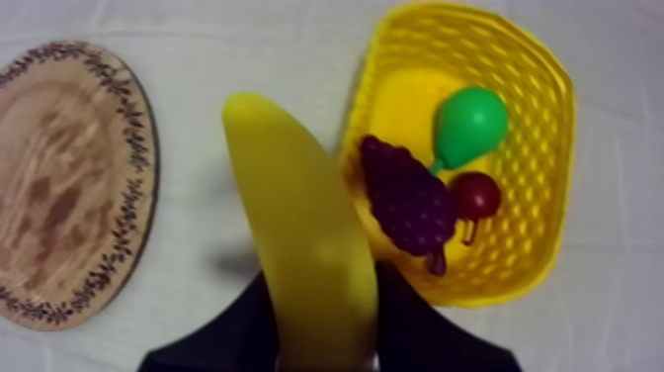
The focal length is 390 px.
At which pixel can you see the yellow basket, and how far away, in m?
(553, 129), 0.282 m

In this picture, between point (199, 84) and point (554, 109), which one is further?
point (199, 84)

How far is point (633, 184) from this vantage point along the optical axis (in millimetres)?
375

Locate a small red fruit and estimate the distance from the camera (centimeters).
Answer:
(477, 195), 30.0 centimeters

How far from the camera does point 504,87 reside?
1.068ft

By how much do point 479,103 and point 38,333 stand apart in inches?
19.16

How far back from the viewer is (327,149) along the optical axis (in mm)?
337

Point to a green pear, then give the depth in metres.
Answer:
(470,124), 0.301 metres

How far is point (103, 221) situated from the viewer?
30.3 centimetres

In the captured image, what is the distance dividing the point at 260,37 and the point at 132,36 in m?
0.138

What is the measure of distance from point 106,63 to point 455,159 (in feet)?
1.138

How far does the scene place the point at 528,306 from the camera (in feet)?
1.127

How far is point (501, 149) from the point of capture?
34.0cm

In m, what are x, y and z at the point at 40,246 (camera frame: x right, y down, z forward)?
(-0.307, 0.060, 0.297)

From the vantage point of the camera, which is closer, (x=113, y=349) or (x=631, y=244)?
(x=113, y=349)

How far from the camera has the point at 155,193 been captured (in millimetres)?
318

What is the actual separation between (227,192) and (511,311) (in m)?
0.293

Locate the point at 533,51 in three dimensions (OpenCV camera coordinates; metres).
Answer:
(0.154, -0.110, 0.270)

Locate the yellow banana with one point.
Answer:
(301,228)

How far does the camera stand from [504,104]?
304 millimetres

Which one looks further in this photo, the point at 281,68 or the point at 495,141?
the point at 281,68
